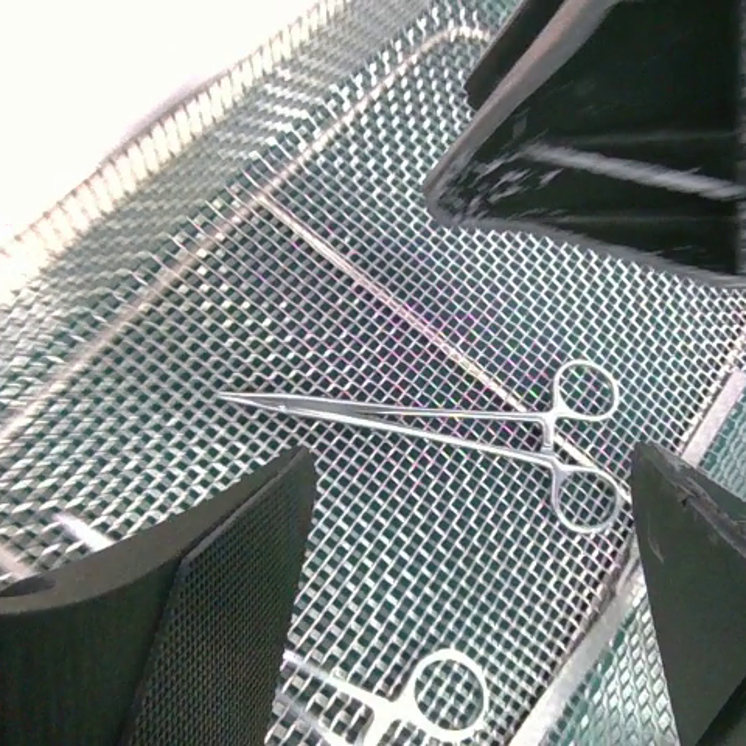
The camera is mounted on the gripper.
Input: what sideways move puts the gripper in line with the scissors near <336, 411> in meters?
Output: left 0.053
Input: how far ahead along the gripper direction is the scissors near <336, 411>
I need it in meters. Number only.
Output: 0.074
